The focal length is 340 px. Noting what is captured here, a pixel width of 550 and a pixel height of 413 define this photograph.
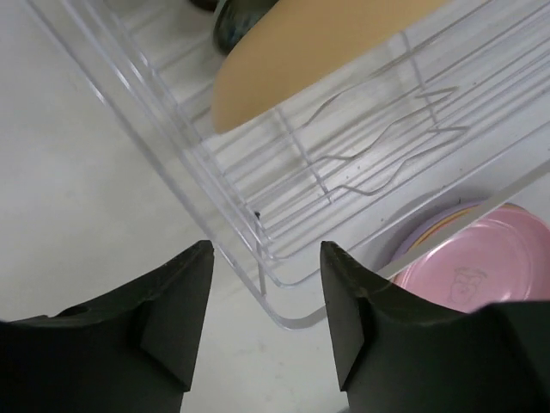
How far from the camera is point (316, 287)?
346 millimetres

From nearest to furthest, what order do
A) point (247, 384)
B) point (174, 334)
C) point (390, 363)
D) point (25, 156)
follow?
point (390, 363)
point (174, 334)
point (25, 156)
point (247, 384)

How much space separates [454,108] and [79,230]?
13.43 inches

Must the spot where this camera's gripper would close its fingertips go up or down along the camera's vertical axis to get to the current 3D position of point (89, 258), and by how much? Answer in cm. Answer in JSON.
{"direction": "down", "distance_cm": 2.4}

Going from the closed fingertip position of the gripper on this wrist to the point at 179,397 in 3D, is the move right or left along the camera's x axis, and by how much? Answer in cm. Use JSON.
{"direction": "left", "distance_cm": 2.5}

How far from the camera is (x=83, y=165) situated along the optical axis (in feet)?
0.833

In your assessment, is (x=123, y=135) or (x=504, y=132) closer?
(x=123, y=135)

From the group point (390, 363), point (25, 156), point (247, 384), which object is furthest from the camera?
point (247, 384)

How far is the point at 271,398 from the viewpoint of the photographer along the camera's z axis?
0.391m

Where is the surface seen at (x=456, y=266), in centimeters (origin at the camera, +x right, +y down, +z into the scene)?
(19.2, 5.9, 35.8)

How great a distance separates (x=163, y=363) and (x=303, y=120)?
0.227 metres

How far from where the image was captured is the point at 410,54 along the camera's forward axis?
0.896ft

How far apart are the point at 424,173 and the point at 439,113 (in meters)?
0.056

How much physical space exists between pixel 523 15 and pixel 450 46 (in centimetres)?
7.0

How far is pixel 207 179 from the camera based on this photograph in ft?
0.917

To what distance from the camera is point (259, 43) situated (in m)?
0.107

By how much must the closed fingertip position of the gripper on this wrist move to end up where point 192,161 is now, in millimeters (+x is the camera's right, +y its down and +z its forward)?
(-62, -57, 122)

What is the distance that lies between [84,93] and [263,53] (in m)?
0.189

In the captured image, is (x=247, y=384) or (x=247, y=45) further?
(x=247, y=384)

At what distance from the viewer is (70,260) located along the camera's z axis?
0.279 meters

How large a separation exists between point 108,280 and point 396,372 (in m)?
0.289

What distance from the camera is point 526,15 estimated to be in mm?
287

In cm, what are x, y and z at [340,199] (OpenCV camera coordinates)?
(5.8, -1.1, 31.1)

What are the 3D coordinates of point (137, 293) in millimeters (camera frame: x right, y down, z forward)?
(-37, 22, 88)

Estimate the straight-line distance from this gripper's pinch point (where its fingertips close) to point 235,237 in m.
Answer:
0.158

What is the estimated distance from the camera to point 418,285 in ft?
1.165

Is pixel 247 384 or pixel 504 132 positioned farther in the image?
pixel 247 384
